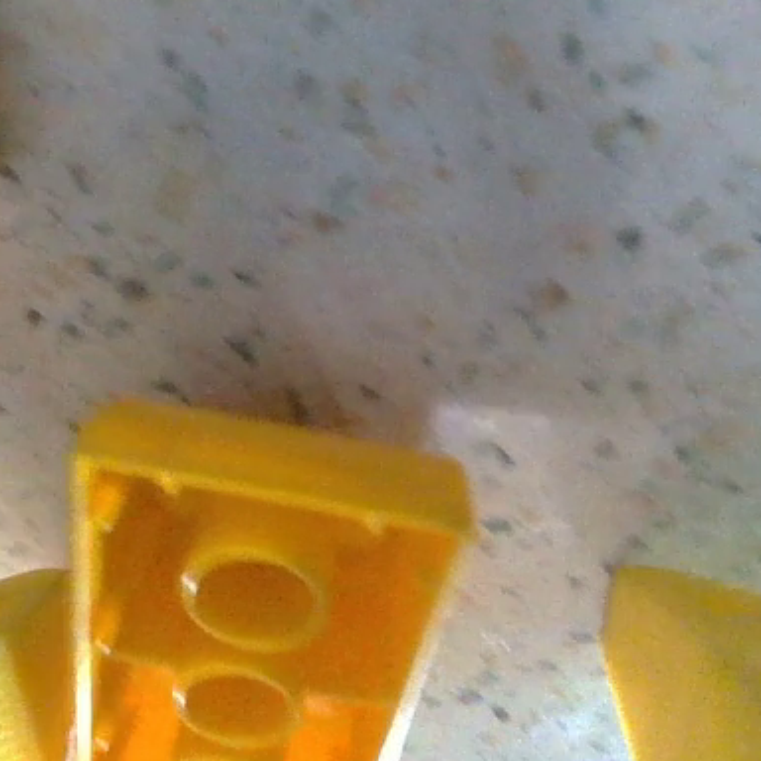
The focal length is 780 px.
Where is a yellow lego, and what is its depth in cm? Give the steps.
Position in the image: (262, 563)
Edge pixels: (76, 594), (444, 594)
Size in pixels = 444 - 76 = 368 px
Actual size ~ 3.7 cm
Depth = focal length * actual size / size in pixels = 780 * 3.7 / 368 = 7.8 cm
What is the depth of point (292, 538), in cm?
7.9
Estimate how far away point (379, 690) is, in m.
0.081
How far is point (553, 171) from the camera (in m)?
0.068
